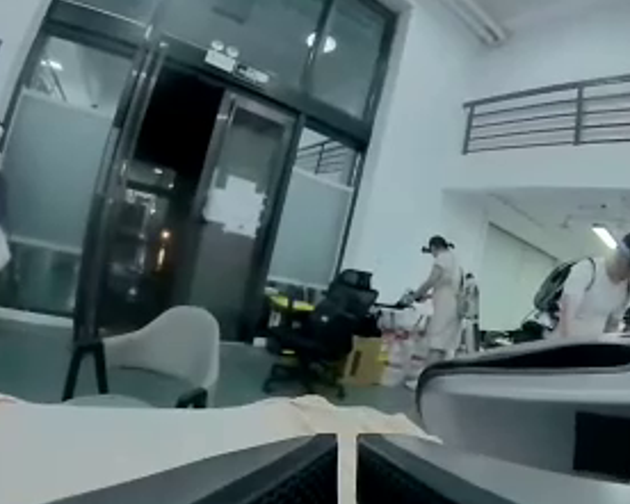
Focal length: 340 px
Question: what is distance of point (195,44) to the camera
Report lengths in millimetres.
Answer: 2921

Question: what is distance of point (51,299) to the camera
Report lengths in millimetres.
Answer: 2668

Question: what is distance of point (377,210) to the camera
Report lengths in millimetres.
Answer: 3788

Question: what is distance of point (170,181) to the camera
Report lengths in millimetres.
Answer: 3028

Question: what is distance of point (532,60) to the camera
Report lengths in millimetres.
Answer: 3544

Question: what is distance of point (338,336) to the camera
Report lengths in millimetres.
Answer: 2614

